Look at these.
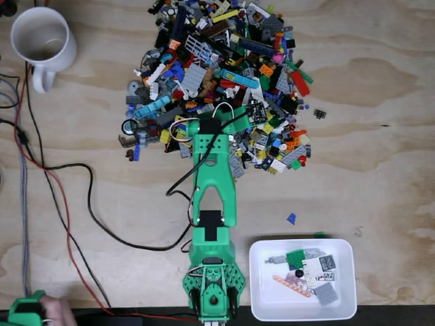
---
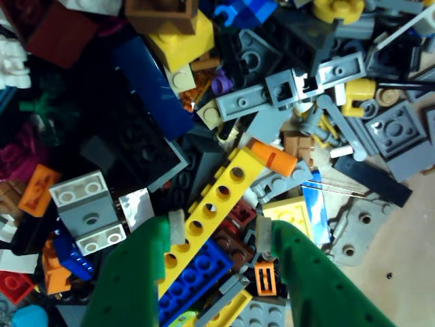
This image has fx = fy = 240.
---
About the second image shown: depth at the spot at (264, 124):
0.122 m.
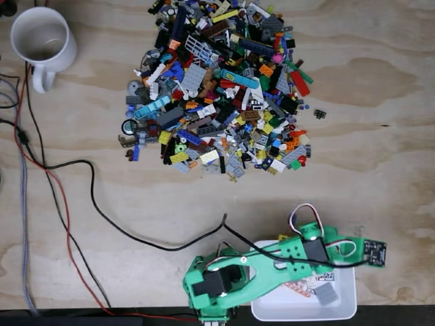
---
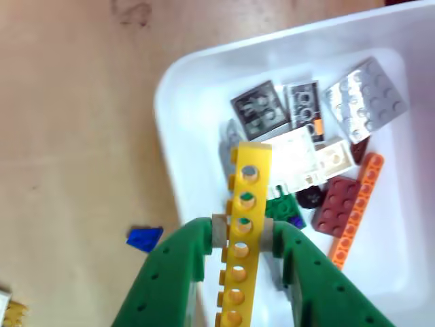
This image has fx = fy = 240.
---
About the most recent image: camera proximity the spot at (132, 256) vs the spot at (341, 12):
The spot at (341, 12).
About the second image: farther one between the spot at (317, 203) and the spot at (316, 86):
The spot at (317, 203).
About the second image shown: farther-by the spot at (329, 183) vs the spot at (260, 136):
0.022 m.
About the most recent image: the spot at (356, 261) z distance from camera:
0.249 m.
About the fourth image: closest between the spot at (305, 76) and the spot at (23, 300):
The spot at (305, 76).
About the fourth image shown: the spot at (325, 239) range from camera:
0.239 m.
